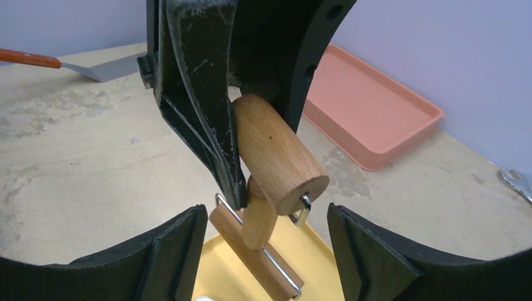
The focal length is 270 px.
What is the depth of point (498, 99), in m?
0.46
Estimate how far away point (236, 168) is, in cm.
14.4
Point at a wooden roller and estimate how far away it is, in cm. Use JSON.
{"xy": [288, 174], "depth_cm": 11.7}
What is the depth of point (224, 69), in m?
0.11
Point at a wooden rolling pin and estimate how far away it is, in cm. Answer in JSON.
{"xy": [222, 221], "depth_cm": 24.4}
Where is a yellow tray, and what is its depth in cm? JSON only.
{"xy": [226, 282], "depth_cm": 30.3}
